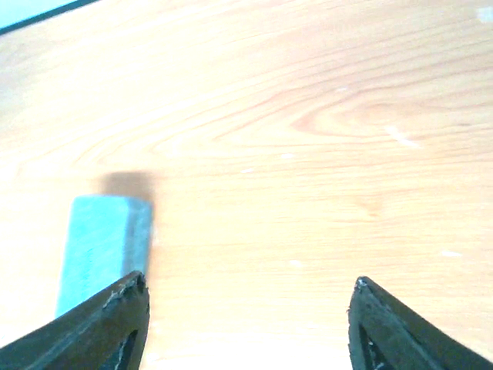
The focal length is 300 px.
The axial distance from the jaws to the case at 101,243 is 0.13 m.
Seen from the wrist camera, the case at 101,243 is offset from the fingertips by 0.13 m left.
